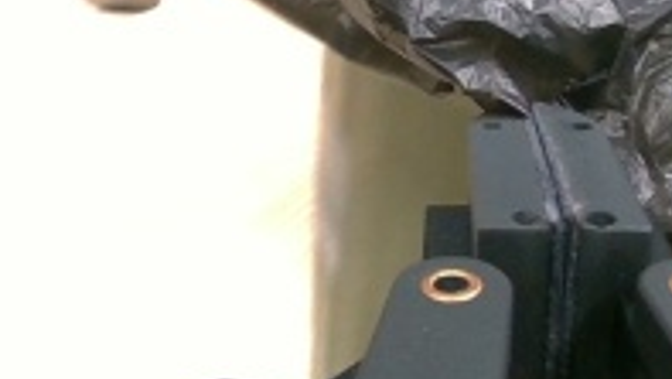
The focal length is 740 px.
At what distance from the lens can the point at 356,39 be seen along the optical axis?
0.160 metres

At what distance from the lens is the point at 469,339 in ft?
0.210

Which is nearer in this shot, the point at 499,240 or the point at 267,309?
the point at 499,240

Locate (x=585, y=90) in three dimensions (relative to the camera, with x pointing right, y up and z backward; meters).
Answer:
(0.047, 0.019, -0.134)

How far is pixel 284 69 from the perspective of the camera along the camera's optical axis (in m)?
0.468

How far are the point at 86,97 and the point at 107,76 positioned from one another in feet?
0.075

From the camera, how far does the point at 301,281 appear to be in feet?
1.106

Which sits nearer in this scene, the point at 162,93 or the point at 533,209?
the point at 533,209

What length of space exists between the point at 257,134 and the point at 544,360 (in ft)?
1.121

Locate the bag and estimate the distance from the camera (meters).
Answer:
[492, 29], 0.129 meters

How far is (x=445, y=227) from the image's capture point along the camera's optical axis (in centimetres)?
9.3

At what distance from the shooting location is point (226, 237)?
0.352m

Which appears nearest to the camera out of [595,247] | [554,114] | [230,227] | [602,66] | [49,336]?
[595,247]

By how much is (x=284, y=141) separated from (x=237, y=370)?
0.149 meters

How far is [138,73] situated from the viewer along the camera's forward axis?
1.461 feet

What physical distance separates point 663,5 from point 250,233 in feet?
0.806

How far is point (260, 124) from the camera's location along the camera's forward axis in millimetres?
421

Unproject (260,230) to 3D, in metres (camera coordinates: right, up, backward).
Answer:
(-0.033, -0.018, -0.359)
